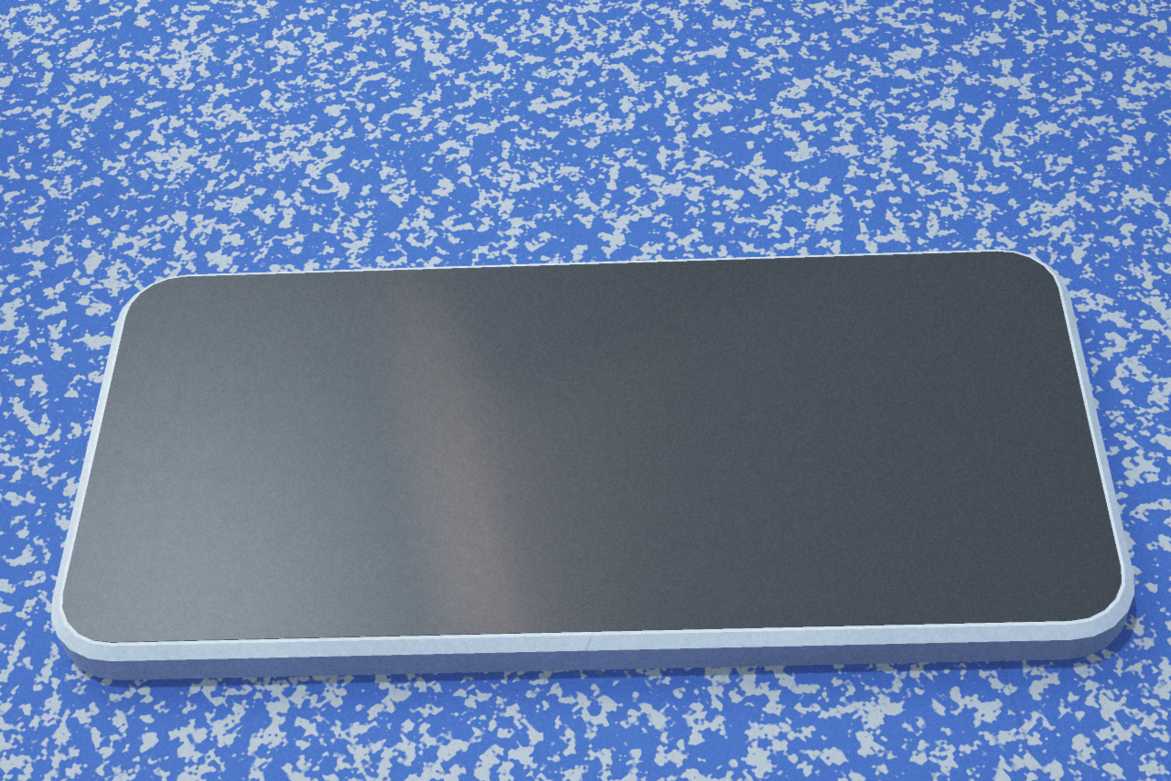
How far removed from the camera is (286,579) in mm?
249

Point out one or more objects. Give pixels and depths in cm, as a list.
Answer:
- phone (595,471): 25.9 cm

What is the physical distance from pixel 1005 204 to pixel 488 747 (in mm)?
130

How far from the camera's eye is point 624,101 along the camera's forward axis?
1.056 ft

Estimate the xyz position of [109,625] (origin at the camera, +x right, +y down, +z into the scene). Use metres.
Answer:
(-0.065, 0.032, 0.246)

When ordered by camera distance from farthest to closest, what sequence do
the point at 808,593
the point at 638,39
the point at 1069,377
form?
the point at 638,39 > the point at 1069,377 > the point at 808,593

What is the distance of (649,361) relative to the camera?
0.891ft

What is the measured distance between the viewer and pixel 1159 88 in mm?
317

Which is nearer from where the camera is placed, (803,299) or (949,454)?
(949,454)

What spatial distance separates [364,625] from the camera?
0.244 m

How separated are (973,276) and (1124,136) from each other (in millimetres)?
52

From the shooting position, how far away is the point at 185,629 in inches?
9.64

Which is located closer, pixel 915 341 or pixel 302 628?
pixel 302 628

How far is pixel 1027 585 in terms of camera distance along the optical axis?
24.3 cm

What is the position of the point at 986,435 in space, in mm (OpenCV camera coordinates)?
(58, 7, 259)

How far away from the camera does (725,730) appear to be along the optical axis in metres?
0.240

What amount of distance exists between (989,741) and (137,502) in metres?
0.124
